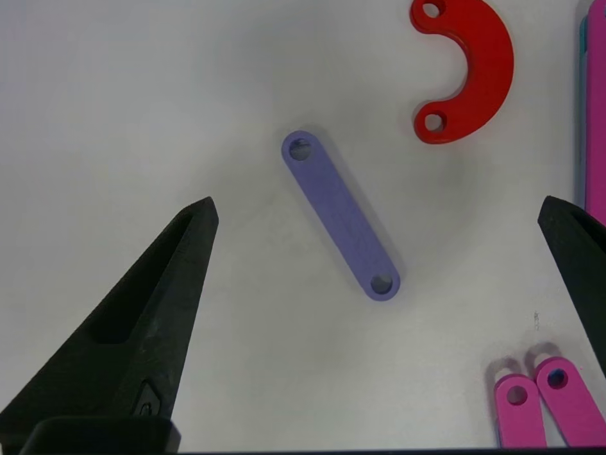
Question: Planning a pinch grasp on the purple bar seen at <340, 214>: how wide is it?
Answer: 1.9cm

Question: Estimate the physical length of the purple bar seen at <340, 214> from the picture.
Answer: 8.8cm

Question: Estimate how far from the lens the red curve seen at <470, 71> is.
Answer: 18.8cm

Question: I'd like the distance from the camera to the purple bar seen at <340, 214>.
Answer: 18.8cm

